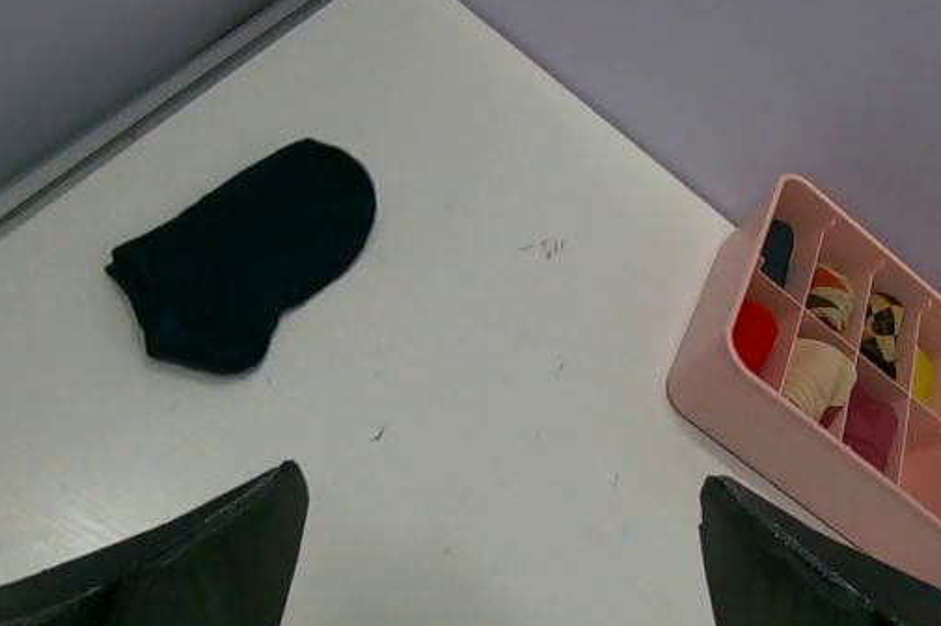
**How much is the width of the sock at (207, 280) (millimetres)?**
84

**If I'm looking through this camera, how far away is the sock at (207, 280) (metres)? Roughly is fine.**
0.41

